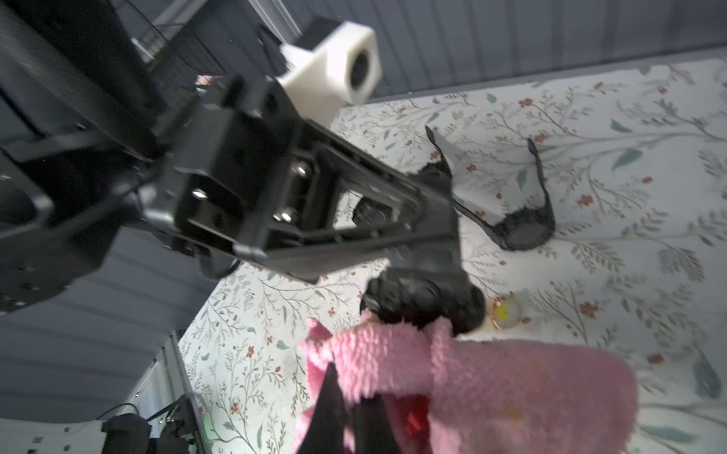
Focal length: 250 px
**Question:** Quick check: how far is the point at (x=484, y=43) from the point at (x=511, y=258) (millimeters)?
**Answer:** Looks like 366 millimeters.

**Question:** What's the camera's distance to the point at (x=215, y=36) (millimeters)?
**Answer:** That's 580 millimeters.

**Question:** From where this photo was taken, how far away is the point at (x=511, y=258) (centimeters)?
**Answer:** Around 29.5 centimeters.

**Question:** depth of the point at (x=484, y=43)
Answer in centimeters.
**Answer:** Close to 44.4 centimeters.

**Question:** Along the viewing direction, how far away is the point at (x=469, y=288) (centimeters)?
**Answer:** Estimated at 11.1 centimeters.

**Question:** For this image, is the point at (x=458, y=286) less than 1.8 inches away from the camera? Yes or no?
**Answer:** no

